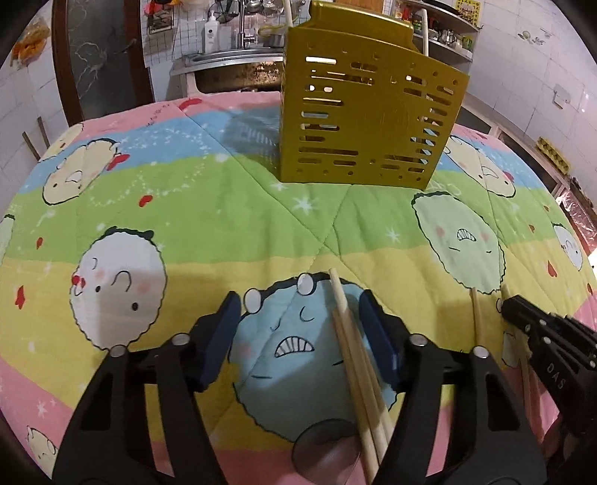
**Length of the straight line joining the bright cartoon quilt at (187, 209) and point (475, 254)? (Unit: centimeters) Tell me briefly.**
Roughly 24.5 centimeters in a straight line.

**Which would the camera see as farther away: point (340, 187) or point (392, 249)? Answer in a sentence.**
Point (340, 187) is the farther one.

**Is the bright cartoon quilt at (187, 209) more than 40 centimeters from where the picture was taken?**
no

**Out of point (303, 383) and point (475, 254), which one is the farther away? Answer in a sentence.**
Point (475, 254) is further.

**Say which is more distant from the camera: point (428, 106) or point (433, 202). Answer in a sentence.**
Point (433, 202) is further away.

